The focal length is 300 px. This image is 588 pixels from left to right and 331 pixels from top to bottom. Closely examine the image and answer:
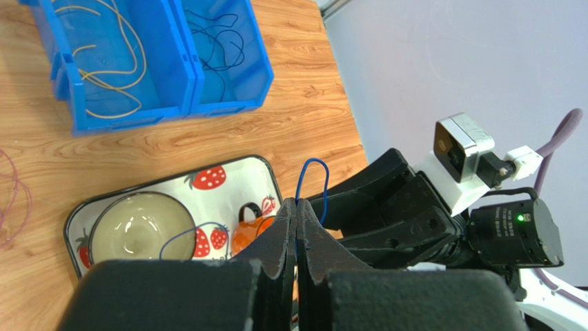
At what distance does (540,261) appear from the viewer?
23.8cm

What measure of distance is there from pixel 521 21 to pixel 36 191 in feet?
2.997

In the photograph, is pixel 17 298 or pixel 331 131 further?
pixel 331 131

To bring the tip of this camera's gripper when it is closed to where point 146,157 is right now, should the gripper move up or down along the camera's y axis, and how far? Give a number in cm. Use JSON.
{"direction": "up", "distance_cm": 3.5}

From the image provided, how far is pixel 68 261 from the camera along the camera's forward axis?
0.378 metres

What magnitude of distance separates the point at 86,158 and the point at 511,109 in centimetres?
83.5

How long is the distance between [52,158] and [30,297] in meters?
0.171

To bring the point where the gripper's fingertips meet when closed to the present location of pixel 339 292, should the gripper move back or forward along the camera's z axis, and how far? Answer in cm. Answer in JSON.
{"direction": "back", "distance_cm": 11.7}

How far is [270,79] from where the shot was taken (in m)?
0.539

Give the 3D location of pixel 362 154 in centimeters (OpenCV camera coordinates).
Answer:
(18.9, -4.2, 88.4)

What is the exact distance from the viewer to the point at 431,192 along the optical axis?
239mm

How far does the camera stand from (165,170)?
485mm

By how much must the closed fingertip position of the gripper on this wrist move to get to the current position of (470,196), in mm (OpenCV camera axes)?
(133, 3, 78)

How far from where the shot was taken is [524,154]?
209 mm

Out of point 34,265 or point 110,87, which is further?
point 110,87

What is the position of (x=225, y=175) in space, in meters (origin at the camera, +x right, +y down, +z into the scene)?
(-0.136, 0.014, 0.552)

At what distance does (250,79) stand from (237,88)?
0.146 feet

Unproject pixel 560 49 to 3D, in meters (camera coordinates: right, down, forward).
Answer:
(0.530, -0.240, 0.599)

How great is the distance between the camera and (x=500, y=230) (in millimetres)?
255

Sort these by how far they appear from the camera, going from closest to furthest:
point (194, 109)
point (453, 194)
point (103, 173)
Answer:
point (453, 194), point (103, 173), point (194, 109)

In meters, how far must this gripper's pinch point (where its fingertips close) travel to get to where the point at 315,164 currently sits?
0.587

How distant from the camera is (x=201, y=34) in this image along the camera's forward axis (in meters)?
0.581

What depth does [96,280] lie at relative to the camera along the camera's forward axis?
32 millimetres

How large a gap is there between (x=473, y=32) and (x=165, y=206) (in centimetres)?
75.5

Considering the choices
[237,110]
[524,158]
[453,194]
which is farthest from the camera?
[237,110]

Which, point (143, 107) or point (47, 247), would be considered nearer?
point (47, 247)

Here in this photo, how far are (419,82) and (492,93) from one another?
0.175 meters
